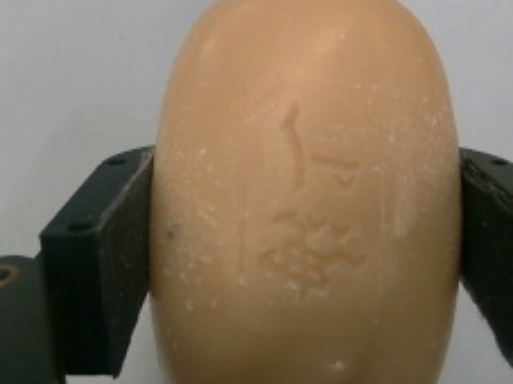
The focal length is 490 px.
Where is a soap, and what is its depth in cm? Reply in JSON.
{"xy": [306, 245], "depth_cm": 7.5}
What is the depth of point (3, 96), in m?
0.16
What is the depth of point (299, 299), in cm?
7.5
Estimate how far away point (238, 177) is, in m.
0.08
